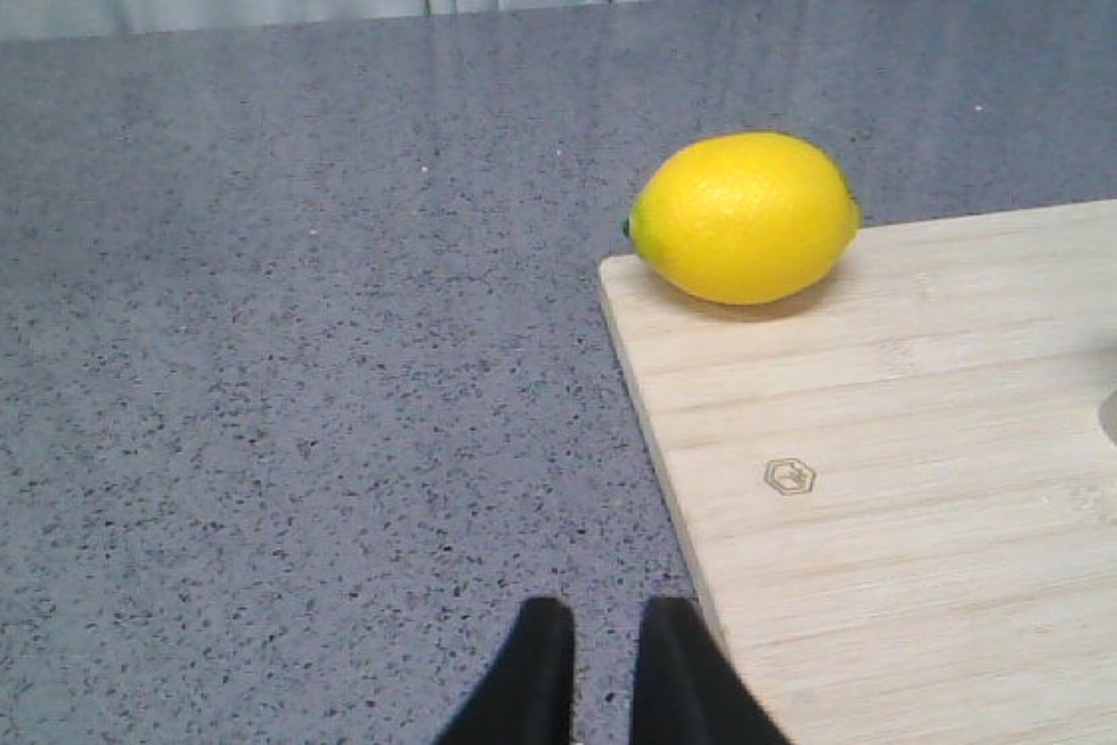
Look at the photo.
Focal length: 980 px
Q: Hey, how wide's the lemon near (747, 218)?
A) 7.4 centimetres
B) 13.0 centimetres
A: A
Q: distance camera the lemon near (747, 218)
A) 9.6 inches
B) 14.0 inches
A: B
